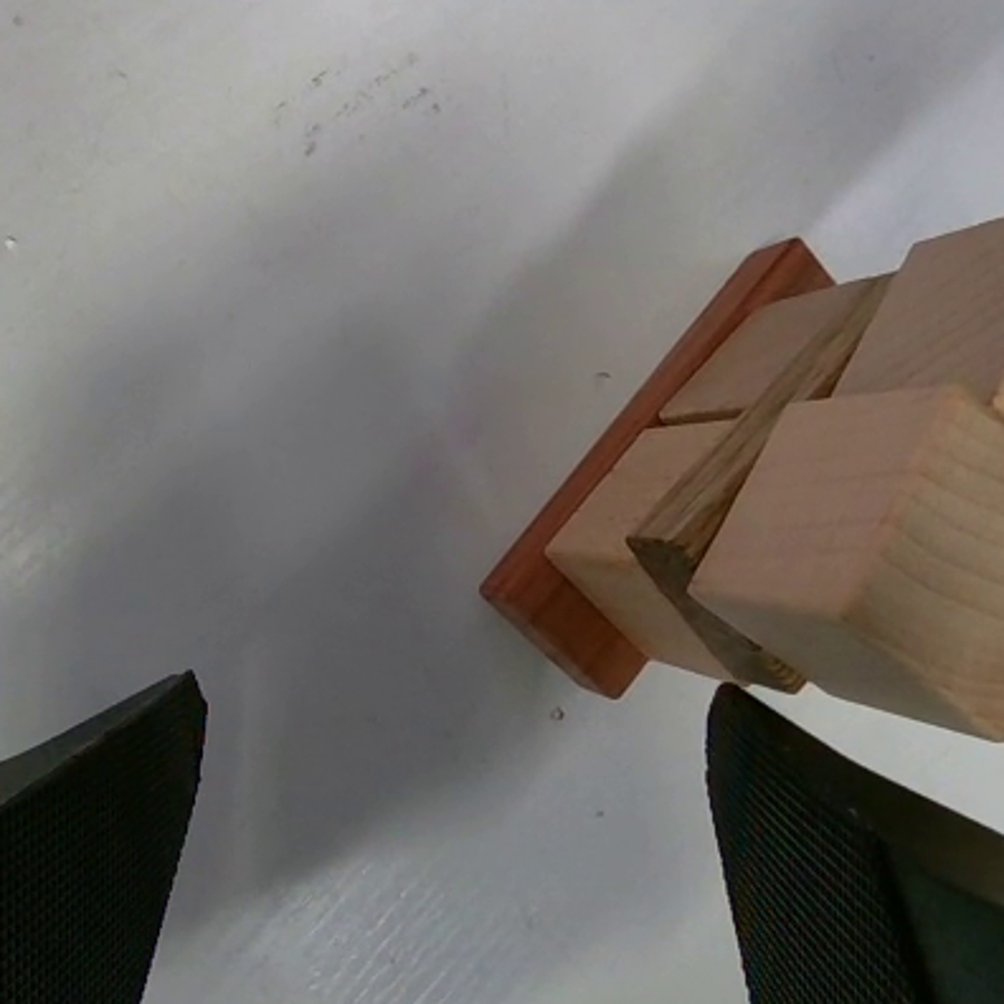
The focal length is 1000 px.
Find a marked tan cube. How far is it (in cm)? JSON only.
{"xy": [906, 553], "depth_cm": 10.4}
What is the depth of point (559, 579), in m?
0.171
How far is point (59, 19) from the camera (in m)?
0.149
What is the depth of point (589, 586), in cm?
16.5
